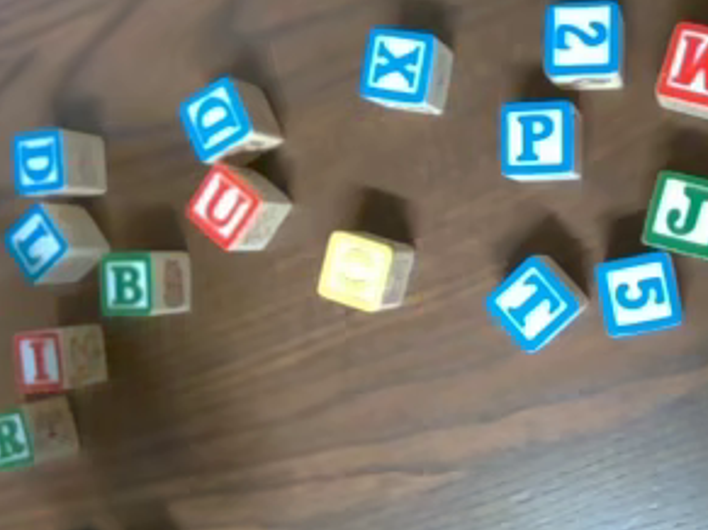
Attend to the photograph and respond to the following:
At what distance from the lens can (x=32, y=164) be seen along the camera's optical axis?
42.7 centimetres

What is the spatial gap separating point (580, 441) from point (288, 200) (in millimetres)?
182

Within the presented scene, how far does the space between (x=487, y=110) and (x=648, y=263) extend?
0.348 feet

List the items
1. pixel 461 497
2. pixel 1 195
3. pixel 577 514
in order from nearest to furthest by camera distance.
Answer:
pixel 577 514 < pixel 461 497 < pixel 1 195

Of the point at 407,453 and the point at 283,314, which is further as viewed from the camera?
the point at 283,314

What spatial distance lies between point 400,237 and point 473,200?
0.040 m

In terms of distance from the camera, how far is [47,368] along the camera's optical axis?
0.426 metres

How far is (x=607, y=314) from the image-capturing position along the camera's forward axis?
0.308 meters

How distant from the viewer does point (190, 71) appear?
423 millimetres

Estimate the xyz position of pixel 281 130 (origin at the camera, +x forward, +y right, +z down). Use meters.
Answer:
(0.402, -0.033, -0.066)

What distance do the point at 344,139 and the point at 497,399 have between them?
144mm

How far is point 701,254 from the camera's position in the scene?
29.3 centimetres

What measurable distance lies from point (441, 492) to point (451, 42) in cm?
21.1

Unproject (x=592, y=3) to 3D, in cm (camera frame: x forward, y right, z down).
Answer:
(30.9, 9.7, -10.6)

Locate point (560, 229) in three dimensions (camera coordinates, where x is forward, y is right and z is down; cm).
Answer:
(34.6, 9.3, -1.6)

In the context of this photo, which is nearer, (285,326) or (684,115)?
(684,115)

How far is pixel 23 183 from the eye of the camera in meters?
0.430

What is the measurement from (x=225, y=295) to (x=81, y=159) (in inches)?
3.94

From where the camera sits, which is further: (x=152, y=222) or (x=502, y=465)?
(x=152, y=222)

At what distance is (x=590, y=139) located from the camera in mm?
339

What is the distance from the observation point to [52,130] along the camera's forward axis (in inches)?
16.57

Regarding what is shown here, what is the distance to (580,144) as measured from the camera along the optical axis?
33.1 centimetres

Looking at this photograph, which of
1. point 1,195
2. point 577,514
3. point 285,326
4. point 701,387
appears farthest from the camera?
point 1,195
